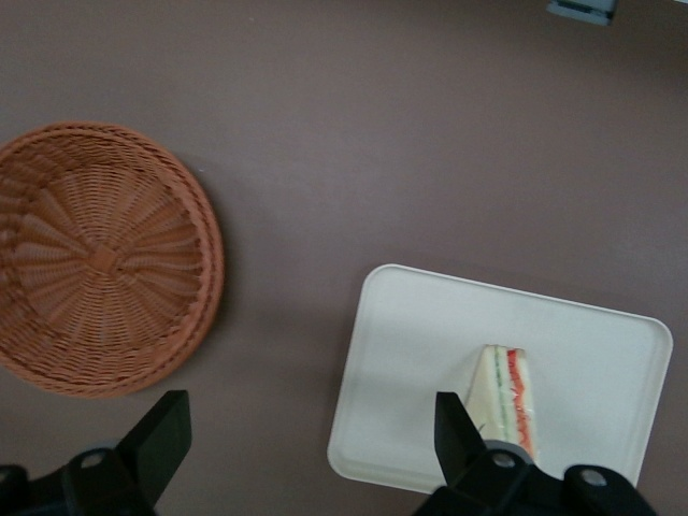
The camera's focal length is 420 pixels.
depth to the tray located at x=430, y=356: 50.0 centimeters
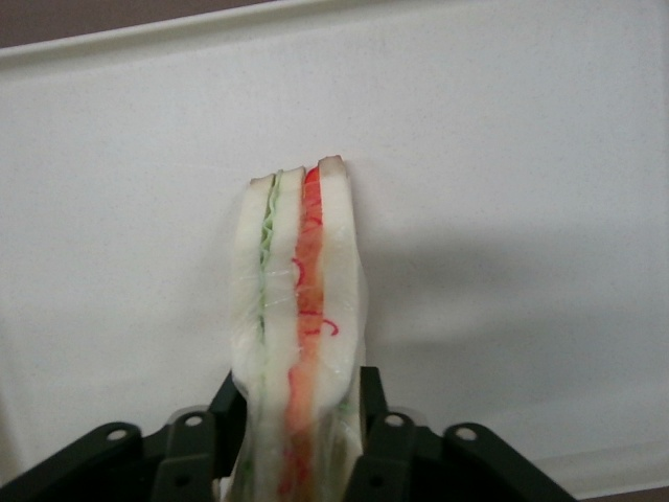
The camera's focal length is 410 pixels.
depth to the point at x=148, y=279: 20.4 centimeters
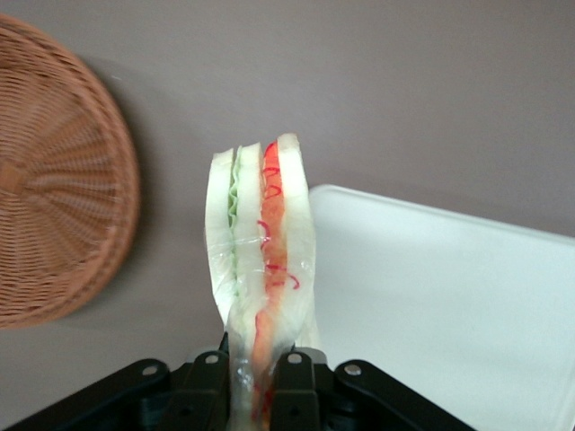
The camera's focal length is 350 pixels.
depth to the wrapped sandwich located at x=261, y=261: 14.7 centimeters
